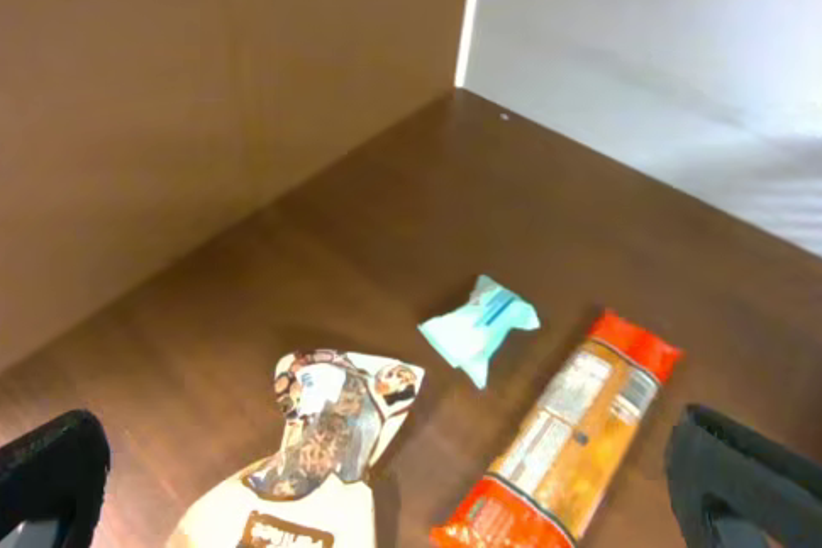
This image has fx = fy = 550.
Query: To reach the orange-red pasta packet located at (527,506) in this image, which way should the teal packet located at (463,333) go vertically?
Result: Down
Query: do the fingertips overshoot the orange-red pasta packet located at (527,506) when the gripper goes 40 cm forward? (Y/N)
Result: Y
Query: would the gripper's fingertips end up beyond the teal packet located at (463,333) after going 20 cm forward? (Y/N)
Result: N
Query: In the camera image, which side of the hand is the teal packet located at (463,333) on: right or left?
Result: Right
